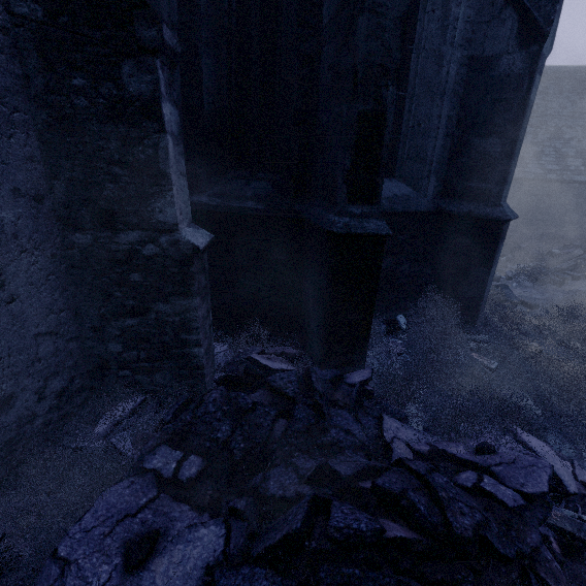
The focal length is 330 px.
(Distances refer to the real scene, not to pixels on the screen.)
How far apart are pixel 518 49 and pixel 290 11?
3.39 m

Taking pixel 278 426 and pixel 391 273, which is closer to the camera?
pixel 278 426

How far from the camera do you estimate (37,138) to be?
2843 millimetres

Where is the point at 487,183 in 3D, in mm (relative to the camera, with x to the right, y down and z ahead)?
(3259, -1846, 5485)

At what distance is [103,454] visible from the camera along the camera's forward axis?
305 cm

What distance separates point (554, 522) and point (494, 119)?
5.36 meters

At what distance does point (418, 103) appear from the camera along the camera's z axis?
5.41m

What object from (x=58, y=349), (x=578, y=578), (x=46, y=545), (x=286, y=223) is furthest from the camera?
(x=286, y=223)

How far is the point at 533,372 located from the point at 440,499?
11.8 ft

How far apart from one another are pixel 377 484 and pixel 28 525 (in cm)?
276

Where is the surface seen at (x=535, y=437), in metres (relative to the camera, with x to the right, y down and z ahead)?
(2.76, 1.64, 3.78)

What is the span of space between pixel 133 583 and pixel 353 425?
2193 millimetres

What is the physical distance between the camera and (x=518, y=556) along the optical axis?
2.34m

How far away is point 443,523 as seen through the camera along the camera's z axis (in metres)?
2.30

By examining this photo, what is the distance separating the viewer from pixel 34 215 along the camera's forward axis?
292 centimetres

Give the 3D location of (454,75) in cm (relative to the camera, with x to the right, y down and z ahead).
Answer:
(256, -345, 516)

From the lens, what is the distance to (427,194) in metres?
5.80

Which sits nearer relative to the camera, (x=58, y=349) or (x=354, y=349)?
(x=58, y=349)

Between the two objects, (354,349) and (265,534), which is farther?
(354,349)

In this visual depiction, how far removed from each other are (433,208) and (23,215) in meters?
5.79

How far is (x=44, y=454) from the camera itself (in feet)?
10.2

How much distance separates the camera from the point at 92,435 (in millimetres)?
3457

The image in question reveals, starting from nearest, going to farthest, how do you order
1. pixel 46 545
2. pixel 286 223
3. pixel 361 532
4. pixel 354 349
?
pixel 361 532 → pixel 46 545 → pixel 354 349 → pixel 286 223
